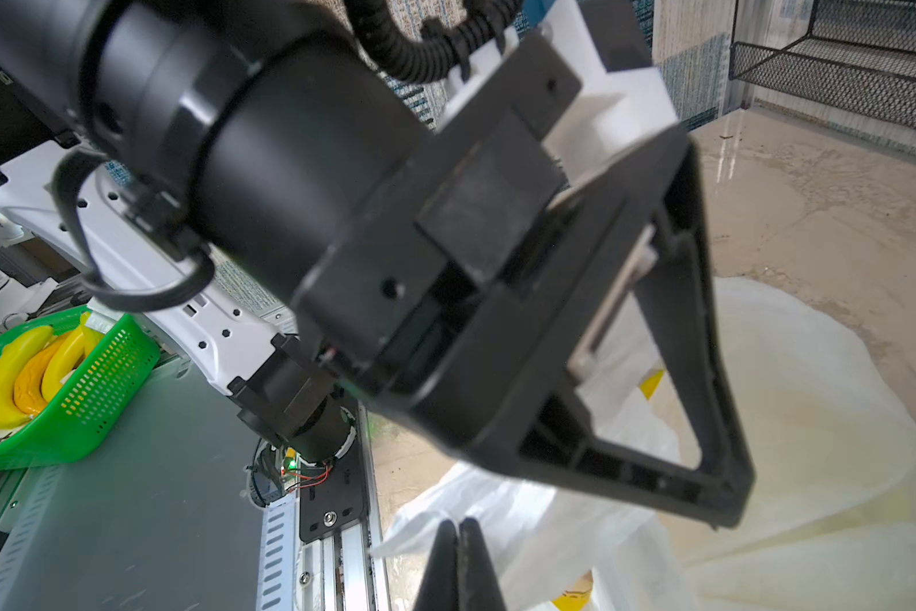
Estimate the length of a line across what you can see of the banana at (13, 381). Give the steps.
True size ≈ 14.2 cm
Edge pixels: (0, 427), (27, 332)
Size in the image = √((27 - 0)² + (427 - 332)²) = 99 px
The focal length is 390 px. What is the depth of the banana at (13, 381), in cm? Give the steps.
Depth = focal length · true size / size in the image = 390 · 14.2 / 99 = 55.9 cm
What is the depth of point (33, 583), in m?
0.46
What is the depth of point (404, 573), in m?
0.35
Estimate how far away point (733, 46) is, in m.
0.54
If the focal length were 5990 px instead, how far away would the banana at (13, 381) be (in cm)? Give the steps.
Depth = focal length · true size / size in the image = 5990 · 14.2 / 99 = 859.2 cm
